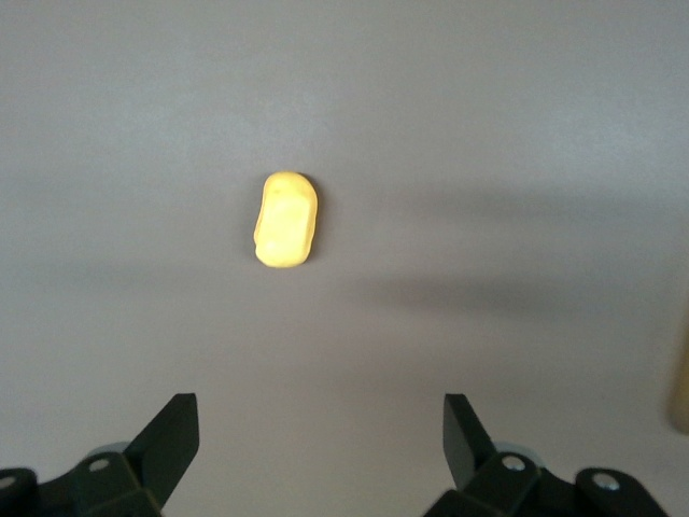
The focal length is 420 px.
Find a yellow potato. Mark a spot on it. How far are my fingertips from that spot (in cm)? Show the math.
Where the fingertips would meet: pixel (321, 420), depth: about 16.4 cm
Yellow potato: pixel (285, 225), depth: about 38.1 cm
Ahead = object depth - fingertip depth = 38.1 - 16.4 = 21.7 cm
Right of the fingertips: about -4.6 cm
Down from the fingertips: about -9.6 cm
Straight-line distance = sqrt(ahead^2 + right^2 + down^2) = sqrt(21.7^2 + (-4.6)^2 + (-9.6)^2) = 24.2 cm
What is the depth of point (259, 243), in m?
0.390
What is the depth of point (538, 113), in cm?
39.2
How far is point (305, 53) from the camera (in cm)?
39.6
